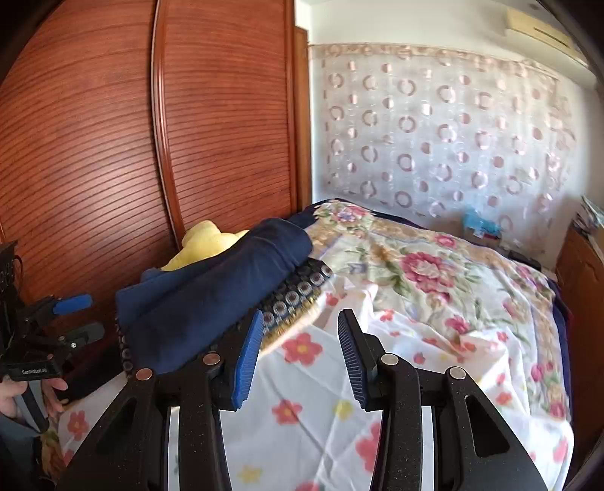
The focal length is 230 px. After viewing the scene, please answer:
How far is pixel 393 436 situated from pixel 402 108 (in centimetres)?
131.4

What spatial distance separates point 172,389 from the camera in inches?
2.40

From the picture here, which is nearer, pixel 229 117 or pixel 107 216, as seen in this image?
pixel 107 216

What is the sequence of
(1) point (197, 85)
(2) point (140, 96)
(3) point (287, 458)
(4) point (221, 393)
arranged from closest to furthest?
(4) point (221, 393) → (3) point (287, 458) → (2) point (140, 96) → (1) point (197, 85)

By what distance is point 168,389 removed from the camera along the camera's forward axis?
0.200 feet

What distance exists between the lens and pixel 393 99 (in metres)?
0.940

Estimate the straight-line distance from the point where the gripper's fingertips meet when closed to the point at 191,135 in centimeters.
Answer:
81.2

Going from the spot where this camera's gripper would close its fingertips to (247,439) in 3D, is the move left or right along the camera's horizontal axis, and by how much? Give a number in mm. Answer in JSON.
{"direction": "left", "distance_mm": 53}

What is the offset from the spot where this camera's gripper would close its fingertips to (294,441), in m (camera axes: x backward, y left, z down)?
(-0.048, 0.007, 0.144)

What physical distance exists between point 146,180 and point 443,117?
4.311ft

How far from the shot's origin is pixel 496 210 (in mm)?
880

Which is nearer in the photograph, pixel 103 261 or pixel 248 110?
pixel 103 261

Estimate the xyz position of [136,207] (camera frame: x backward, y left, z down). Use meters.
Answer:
(-0.600, 0.526, -0.160)

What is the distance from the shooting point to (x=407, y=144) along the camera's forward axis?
102.7 cm

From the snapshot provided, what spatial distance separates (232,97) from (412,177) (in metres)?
0.963

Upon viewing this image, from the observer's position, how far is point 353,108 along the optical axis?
3.541 ft

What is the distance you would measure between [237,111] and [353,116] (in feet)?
2.178

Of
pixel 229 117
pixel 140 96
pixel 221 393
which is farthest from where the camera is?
pixel 229 117

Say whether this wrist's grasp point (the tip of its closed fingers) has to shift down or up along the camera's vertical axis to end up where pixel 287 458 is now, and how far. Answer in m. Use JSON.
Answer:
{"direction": "down", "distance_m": 0.153}

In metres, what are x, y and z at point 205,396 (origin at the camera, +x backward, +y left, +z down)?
(-0.057, 0.028, 0.041)

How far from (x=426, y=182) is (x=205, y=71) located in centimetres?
115.6

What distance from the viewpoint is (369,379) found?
2.75 inches

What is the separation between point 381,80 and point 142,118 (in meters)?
1.123

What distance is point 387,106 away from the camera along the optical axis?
38.55 inches

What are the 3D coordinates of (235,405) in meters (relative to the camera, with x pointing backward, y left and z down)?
(-0.062, 0.021, 0.047)

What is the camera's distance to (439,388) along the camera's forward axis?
0.201ft

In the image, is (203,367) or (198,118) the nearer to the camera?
(203,367)
